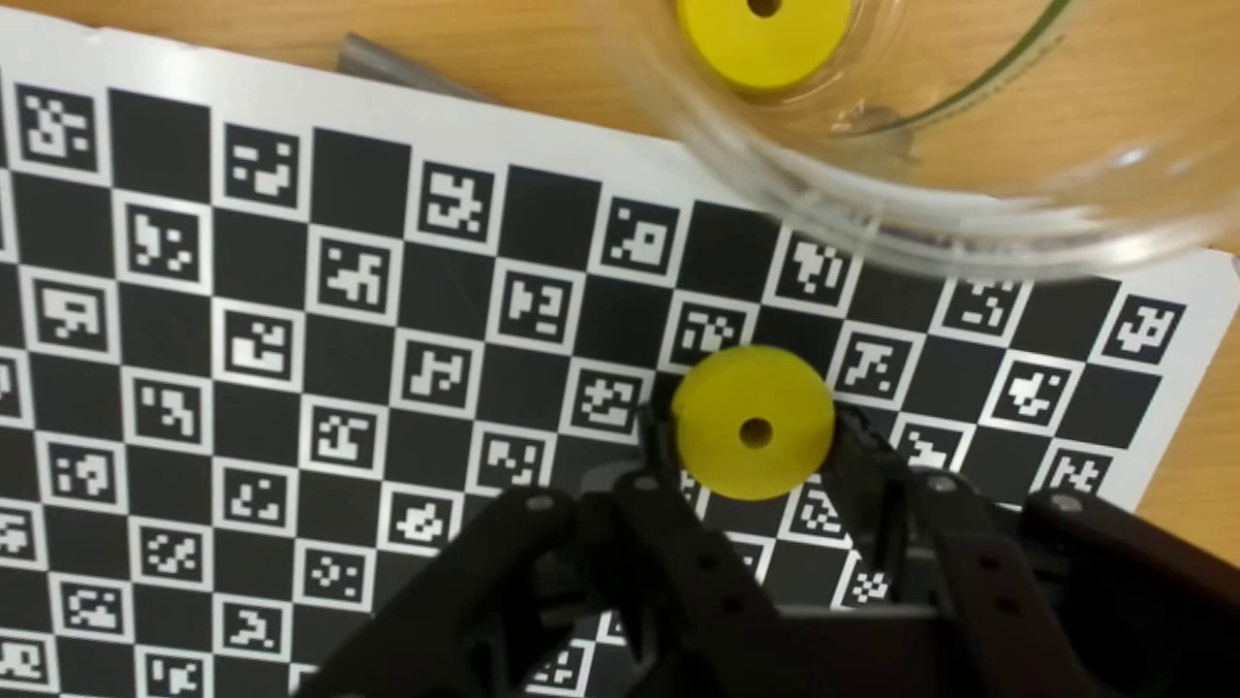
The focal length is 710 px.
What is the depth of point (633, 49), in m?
0.161
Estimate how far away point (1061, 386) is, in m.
0.169
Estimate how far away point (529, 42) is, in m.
0.161
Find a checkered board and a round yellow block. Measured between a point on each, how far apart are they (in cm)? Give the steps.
Checkered board: at (363, 287), depth ≈ 15.7 cm
Round yellow block: at (751, 400), depth ≈ 15.7 cm
Offset across the image ≈ 8.9 cm
Depth offset = 15.7 - 15.7 = 0.0 cm
Straight-line distance = √(offset across the image² + depth offset²) = √(8.9² + 0.0²) = 8.9 cm
